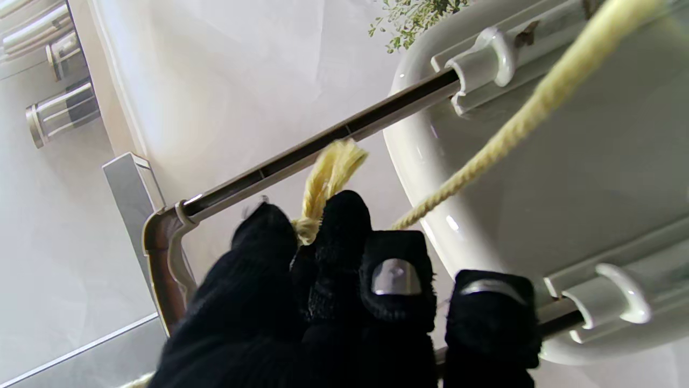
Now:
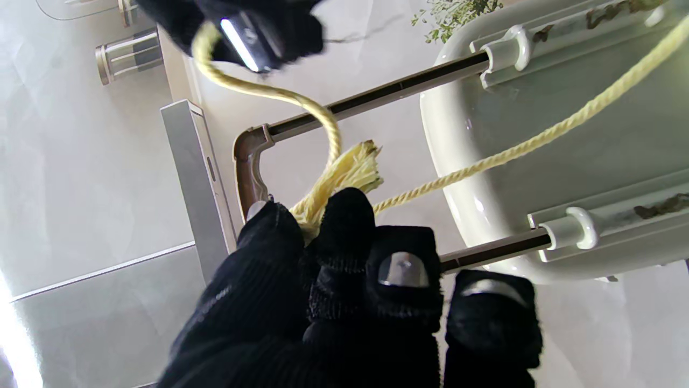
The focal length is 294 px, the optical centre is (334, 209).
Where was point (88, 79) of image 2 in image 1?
[21, 144]
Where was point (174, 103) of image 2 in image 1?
[117, 158]
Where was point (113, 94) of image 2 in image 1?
[49, 157]
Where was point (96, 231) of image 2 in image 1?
[47, 314]
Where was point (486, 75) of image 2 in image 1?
[459, 99]
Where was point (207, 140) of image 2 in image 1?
[158, 195]
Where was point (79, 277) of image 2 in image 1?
[35, 368]
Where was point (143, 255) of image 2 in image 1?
[102, 335]
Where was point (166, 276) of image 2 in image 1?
[130, 356]
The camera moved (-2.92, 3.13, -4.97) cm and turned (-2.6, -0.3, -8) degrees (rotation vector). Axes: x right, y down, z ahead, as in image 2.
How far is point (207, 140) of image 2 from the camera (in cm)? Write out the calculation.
In image 1: (158, 195)
Lens distortion: small
Corrected for the turn = (158, 195) rotated by (2.6, 0.3, 8) degrees = (164, 157)
Disparity in x = 164 - 207 = -43 px
Pixels from centre = 164 - 334 = -170 px
Depth = (focal length * move right - pixels from centre * move ahead) / disparity = (294 * (-2.92) - (-170) * (-4.97)) / (-43) = (-858.48 - 844.9) / (-43) = -1703.38 / (-43) = 39.6 cm
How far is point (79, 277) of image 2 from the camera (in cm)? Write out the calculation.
In image 1: (35, 368)
Lens distortion: too large to triangulate
Depth by eye ~ 41.3 cm
